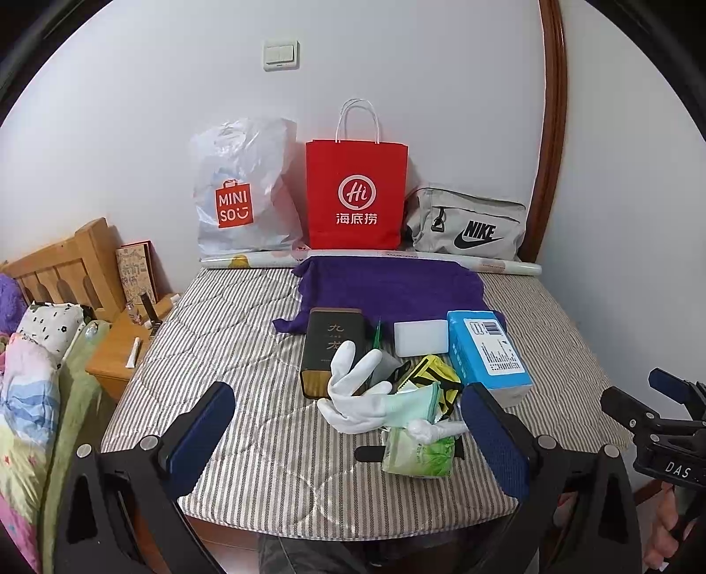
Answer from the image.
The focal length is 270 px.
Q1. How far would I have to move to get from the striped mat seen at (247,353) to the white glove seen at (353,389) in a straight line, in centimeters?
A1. 20.1 centimeters

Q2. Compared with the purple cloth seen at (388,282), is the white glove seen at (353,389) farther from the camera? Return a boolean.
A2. false

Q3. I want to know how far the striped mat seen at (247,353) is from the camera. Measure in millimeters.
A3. 403 millimeters

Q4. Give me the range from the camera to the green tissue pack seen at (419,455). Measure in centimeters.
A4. 25.3 centimeters

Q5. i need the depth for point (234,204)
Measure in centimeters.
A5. 51.4 centimeters

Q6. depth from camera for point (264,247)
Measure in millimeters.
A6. 583 millimeters

